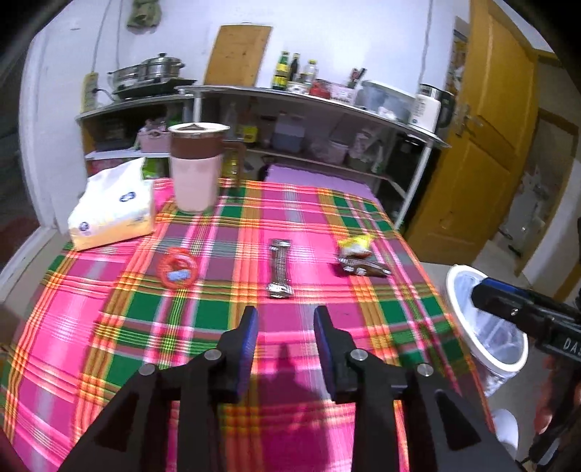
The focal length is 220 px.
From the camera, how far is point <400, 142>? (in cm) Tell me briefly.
Close to 109.5 centimetres.
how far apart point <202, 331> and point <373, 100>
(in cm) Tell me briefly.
Around 117.7 centimetres.
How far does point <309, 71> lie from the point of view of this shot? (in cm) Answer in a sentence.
It's about 83.4 centimetres away.
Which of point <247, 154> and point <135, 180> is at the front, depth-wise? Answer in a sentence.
Point <135, 180> is nearer.
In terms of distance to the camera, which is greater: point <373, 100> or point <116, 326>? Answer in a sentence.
Point <373, 100> is deeper.
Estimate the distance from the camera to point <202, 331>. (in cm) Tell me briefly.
19.1 centimetres, roughly.
